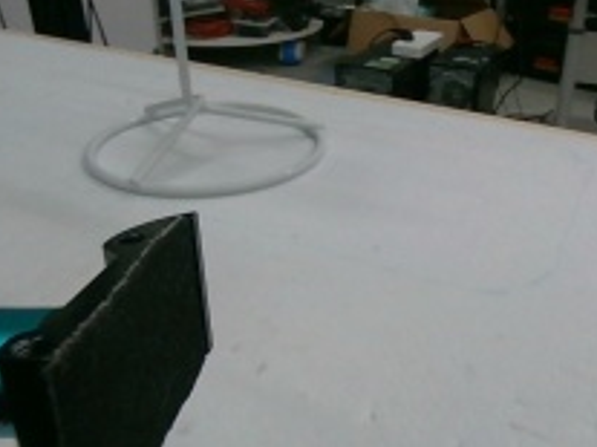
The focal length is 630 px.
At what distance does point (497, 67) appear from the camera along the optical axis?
192.7cm

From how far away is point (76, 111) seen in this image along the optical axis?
0.453 meters

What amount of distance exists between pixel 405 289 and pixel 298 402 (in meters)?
0.073

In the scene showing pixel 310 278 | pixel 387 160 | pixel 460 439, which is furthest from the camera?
pixel 387 160

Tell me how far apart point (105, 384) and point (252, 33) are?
3.215 metres

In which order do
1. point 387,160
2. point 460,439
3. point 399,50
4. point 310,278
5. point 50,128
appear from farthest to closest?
point 399,50 → point 50,128 → point 387,160 → point 310,278 → point 460,439

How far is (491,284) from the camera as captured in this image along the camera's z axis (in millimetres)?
251

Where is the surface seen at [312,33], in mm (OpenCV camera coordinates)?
(84, -977, 3237)

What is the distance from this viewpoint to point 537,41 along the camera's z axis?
269.3cm

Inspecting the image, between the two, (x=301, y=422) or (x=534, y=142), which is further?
(x=534, y=142)

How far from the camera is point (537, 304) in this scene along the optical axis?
238 millimetres

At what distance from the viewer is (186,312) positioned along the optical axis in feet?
0.311

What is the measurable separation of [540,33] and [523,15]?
4.31 inches

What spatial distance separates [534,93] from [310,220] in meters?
2.505

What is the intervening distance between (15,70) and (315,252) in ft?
1.250

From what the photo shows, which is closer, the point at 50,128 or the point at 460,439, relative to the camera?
the point at 460,439

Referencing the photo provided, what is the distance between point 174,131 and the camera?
385 mm

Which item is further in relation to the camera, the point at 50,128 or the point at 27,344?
the point at 50,128

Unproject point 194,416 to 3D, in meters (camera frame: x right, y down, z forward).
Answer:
(-0.030, 0.059, 0.197)

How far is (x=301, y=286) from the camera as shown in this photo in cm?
25.7

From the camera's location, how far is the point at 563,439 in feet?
0.585

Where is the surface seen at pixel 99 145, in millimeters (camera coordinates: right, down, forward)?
(-114, -46, 387)

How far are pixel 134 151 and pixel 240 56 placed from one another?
2928 millimetres
